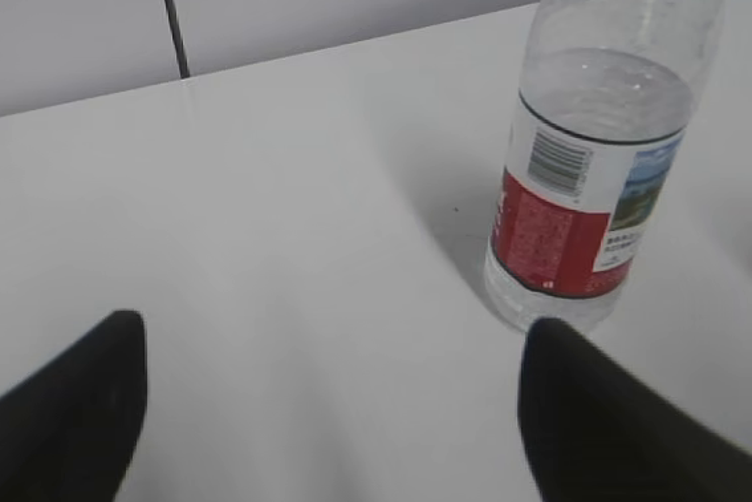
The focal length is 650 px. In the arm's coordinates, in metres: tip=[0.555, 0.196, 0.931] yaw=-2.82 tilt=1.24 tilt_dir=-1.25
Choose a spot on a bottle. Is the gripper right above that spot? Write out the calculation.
Bottle: at (624, 35)
Spot straight below the gripper: below the image
Error right in the image ≈ 0.094 m
Error up in the image ≈ 0.127 m
Image right, in the arm's axes = (cos(yaw), sin(yaw)) = (cos(-2.82), sin(-2.82)) = (-0.949, -0.316)
Image up, in the arm's axes = (-sin(yaw), cos(yaw)) = (0.316, -0.949)
Move = error right × image right + error up × image up = 0.094 × (-0.949, -0.316) + 0.127 × (0.316, -0.949) = (-0.049, -0.150) m
New position = tip + move = (0.555, 0.196) + (-0.049, -0.150) = (0.506, 0.046) m
Distance to move = √((-0.049)² + (-0.150)²) = 0.158 m
Lined up (within 0.02 m)? 0.158 ≥ 0.02, so no
